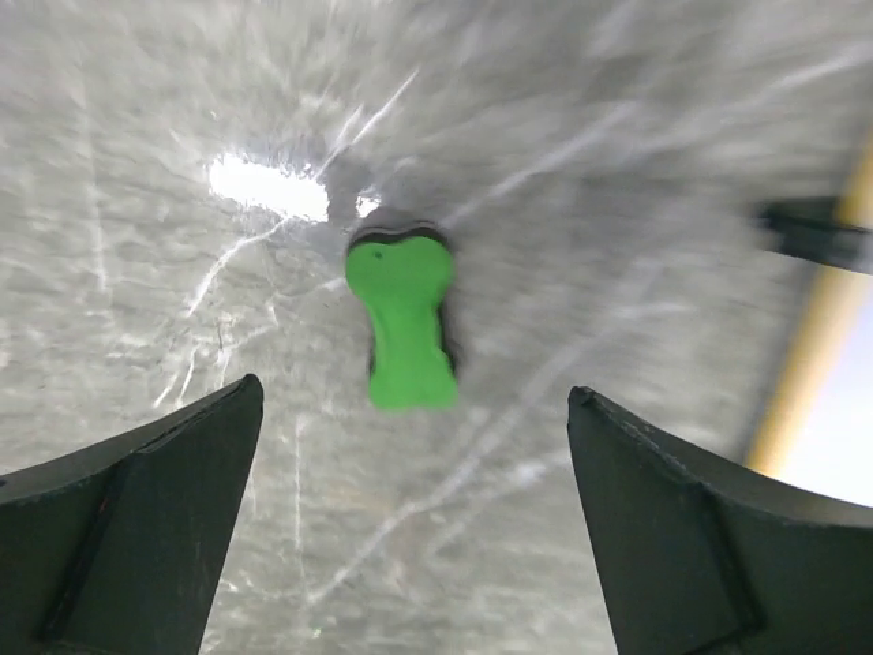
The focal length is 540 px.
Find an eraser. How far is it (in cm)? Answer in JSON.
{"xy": [400, 322], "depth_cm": 19.5}
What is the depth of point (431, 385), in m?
0.21
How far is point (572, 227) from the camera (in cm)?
19.7
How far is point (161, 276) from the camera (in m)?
0.21
